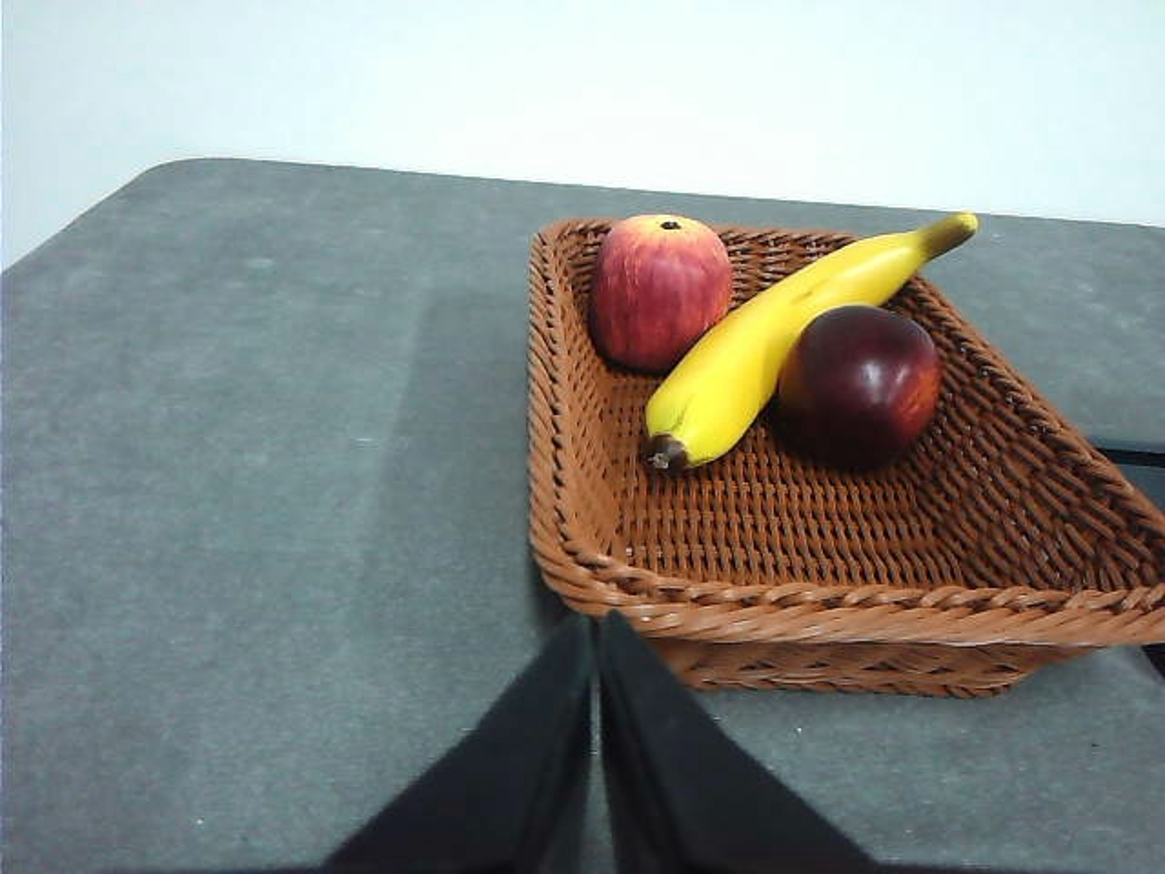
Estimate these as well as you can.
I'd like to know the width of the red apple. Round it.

7 centimetres

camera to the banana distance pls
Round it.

37 centimetres

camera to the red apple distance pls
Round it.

38 centimetres

